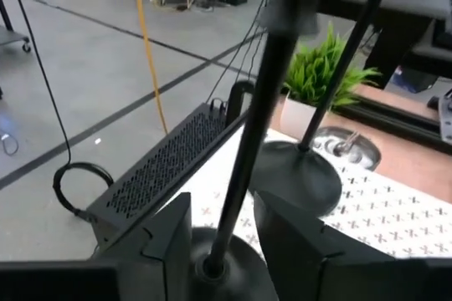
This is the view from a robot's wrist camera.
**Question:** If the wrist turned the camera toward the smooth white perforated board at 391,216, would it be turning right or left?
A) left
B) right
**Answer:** B) right

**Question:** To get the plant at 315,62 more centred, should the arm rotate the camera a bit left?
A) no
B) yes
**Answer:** A) no

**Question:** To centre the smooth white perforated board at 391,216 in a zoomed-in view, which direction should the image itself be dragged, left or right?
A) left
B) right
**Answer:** A) left

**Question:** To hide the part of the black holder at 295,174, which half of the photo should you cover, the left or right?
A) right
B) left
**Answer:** A) right

